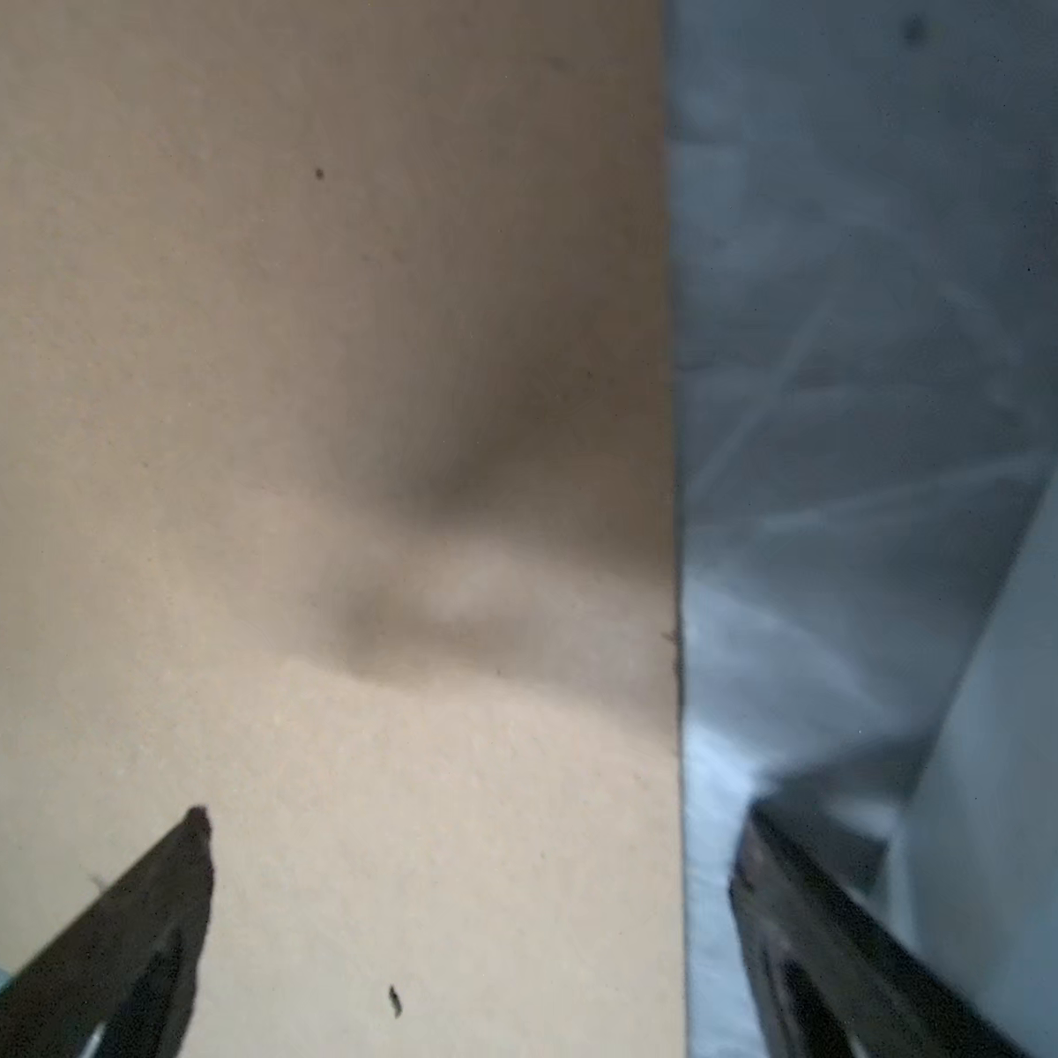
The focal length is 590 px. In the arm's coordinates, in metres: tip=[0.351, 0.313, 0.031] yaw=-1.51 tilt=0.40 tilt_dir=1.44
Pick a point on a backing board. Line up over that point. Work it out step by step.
Backing board: at (133, 368)
Going straight down, the gripper lands at: (496, 771)
Gap right in the image ≈ -0.062 m
Gap up in the image ≈ 0.065 m
Image right, in the arm's axes = (cos(yaw), sin(yaw)) = (cos(-1.51), sin(-1.51)) = (0.061, -0.998)
Image up, in the arm's axes = (-sin(yaw), cos(yaw)) = (0.998, 0.061)
Move = gap right × image right + gap up × image up = -0.062 × (0.061, -0.998) + 0.065 × (0.998, 0.061) = (0.061, 0.066) m
New position = tip + move = (0.351, 0.313) + (0.061, 0.066) = (0.412, 0.379) m
Length of the move = √(0.061² + 0.066²) = 0.090 m
Lined up before the move (within 0.02 m)? 0.090 ≥ 0.02, so no
